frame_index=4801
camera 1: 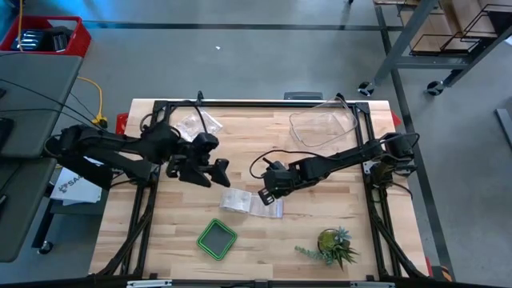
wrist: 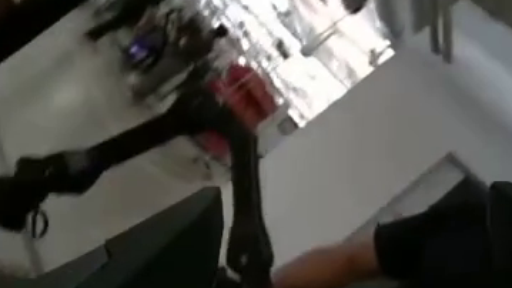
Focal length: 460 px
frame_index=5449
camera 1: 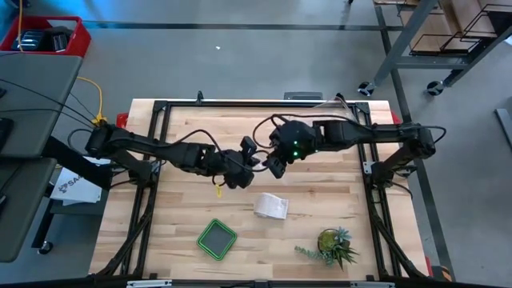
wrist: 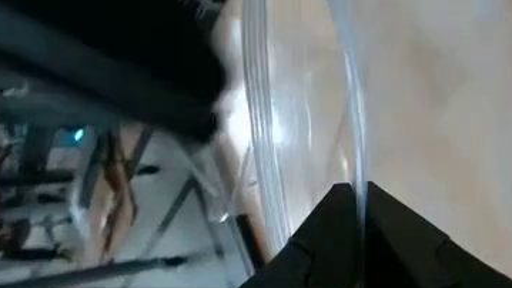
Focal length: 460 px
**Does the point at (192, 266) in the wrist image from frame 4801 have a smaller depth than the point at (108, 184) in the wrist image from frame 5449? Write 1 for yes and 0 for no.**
1

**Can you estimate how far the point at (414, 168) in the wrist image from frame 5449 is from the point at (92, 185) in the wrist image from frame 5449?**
about 2.58 m

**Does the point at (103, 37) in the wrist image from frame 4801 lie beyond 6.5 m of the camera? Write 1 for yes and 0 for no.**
0

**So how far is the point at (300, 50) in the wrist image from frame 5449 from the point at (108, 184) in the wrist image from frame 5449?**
about 2.23 m

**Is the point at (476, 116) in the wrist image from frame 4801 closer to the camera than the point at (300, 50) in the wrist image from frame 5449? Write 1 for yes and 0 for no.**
0

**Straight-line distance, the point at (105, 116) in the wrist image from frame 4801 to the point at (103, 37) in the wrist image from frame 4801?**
about 0.74 m

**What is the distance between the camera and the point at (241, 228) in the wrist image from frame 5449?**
about 0.55 m

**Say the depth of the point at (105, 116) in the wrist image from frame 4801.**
about 3.59 m

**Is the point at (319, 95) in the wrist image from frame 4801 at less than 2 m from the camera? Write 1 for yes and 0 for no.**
0

